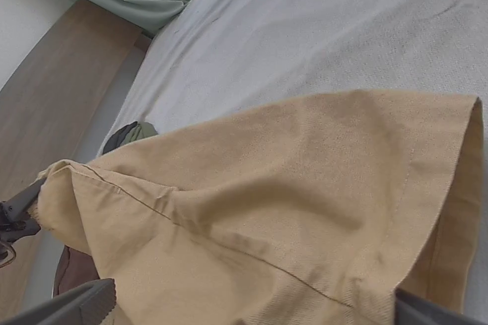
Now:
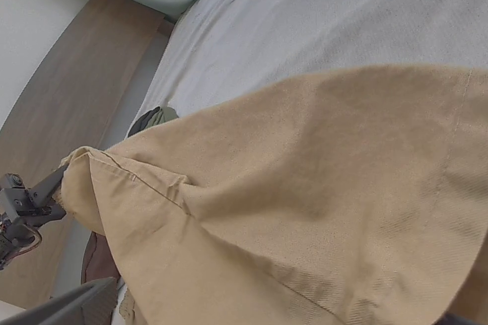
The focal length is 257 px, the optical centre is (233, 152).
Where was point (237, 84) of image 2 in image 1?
[218, 103]
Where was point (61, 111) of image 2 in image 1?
[34, 121]
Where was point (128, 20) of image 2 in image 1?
[105, 32]
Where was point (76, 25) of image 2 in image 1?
[53, 34]
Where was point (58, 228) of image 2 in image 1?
[28, 246]
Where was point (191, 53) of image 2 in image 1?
[170, 70]
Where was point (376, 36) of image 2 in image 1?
[355, 65]
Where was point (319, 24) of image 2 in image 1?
[301, 50]
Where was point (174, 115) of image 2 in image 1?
[153, 131]
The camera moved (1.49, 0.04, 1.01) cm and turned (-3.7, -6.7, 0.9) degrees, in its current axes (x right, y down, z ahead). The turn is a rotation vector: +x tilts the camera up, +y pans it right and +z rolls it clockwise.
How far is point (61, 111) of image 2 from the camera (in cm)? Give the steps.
Match in image 1: (34, 121)
Lens distortion: too large to triangulate
Depth ≈ 91.9 cm
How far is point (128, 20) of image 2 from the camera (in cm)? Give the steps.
Match in image 1: (105, 32)
Lens distortion: too large to triangulate
Depth ≈ 119.8 cm
